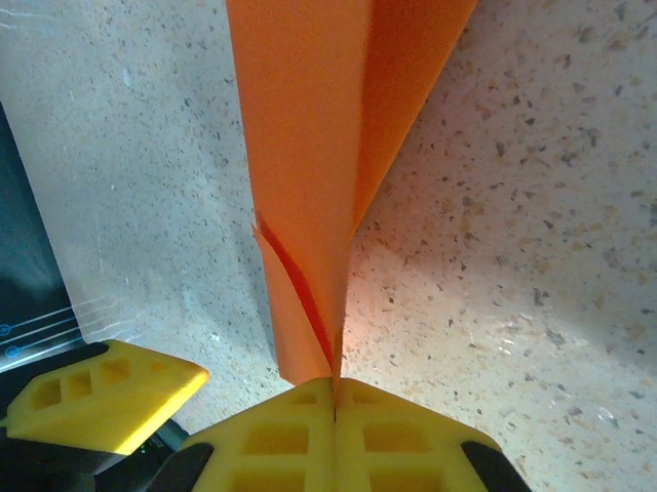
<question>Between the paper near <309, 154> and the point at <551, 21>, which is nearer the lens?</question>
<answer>point at <551, 21></answer>
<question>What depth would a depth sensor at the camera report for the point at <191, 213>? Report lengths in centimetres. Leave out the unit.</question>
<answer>22.5</answer>
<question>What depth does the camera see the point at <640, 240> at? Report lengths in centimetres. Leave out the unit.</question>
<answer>8.2</answer>
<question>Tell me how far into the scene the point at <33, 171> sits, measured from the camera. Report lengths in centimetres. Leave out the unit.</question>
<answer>53.4</answer>
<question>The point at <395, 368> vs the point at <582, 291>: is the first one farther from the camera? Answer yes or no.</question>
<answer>yes</answer>
